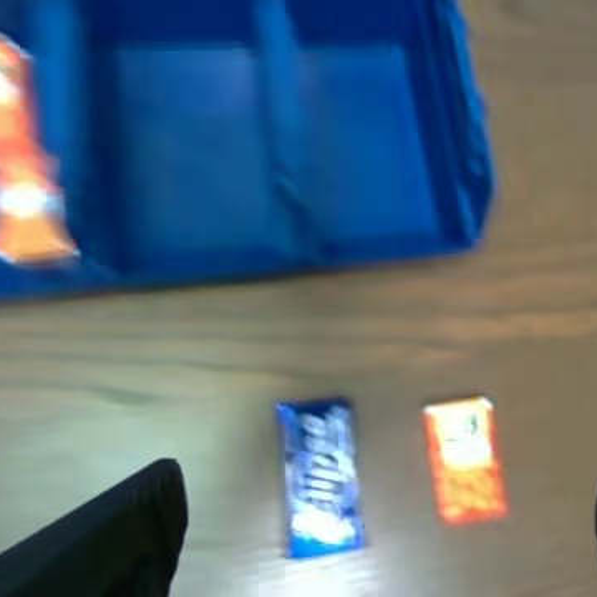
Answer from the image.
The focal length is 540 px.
1. If the blue candy packet near (320,475) and the orange candy packet near (461,460) exchange spots in this image, where does the orange candy packet near (461,460) sit relative to the blue candy packet near (320,475), right or left?
left
2. Were the wrist camera rolled upside down about its lens axis, would the blue candy packet near (320,475) show up to the right or left of the orange candy packet near (461,460)?
right
